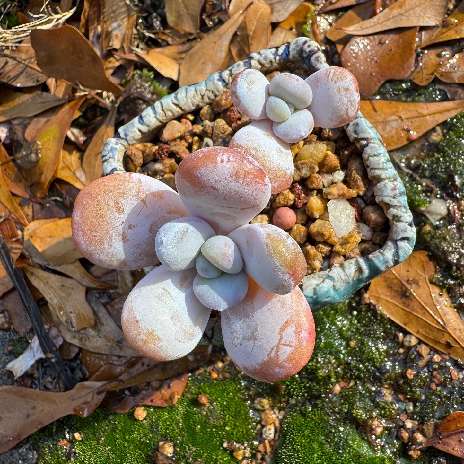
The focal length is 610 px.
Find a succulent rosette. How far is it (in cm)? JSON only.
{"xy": [202, 262], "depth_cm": 17.9}
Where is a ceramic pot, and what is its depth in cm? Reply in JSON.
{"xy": [357, 134], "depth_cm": 21.7}
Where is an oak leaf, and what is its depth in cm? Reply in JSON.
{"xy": [70, 58], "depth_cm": 24.5}
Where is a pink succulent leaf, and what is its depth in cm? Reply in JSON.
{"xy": [123, 219], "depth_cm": 18.9}
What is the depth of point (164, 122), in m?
0.23
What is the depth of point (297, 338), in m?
0.18
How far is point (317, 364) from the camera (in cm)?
24.7
